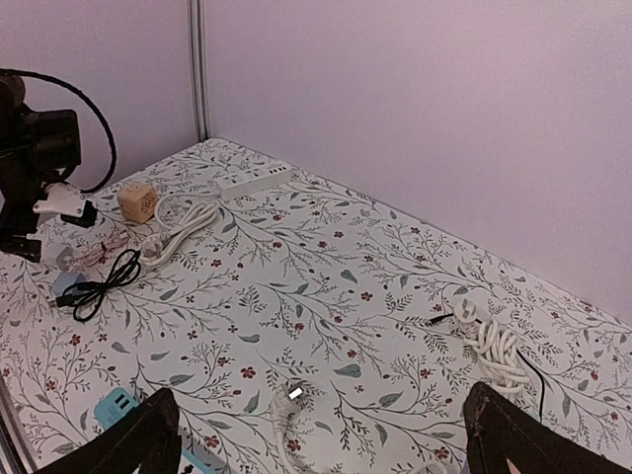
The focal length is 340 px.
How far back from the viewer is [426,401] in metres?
0.353

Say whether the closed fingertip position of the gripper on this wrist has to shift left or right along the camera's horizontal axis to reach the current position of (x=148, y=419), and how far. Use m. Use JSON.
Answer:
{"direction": "left", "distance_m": 0.047}

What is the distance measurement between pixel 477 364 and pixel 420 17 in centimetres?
52.1

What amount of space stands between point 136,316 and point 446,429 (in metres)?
0.428

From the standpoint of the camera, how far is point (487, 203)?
1.741ft

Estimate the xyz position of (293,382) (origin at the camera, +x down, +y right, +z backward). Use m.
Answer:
(0.173, -0.027, -0.368)

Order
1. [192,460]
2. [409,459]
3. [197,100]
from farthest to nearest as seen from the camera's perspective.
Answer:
[197,100] > [409,459] > [192,460]

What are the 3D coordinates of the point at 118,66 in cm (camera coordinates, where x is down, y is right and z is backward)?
(-37.9, -44.8, -60.5)

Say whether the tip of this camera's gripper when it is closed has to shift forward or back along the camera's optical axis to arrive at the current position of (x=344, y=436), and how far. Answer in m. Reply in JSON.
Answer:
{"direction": "forward", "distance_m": 0.225}

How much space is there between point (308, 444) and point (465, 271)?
376mm

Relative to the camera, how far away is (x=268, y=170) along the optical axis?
691 mm

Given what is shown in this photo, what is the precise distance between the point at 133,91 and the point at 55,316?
54.0 cm

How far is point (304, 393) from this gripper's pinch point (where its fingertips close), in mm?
296

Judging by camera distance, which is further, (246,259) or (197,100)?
(197,100)

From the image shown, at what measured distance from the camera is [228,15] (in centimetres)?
64.8

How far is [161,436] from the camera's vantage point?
79 mm

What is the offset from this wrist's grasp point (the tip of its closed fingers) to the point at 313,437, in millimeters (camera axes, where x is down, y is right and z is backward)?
(165, -5, -223)

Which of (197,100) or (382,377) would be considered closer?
(382,377)

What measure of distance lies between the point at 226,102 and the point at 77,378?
0.707 metres

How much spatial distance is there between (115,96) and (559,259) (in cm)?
97.1

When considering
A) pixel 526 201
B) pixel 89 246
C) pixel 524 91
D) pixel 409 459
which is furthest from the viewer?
pixel 89 246

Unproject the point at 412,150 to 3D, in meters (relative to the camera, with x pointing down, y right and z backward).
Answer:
(-0.150, 0.170, -0.573)

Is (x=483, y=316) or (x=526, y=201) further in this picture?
(x=526, y=201)

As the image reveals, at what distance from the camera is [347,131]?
636 millimetres

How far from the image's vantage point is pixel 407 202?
2.081ft

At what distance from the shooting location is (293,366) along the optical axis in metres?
0.384

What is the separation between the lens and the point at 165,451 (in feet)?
0.262
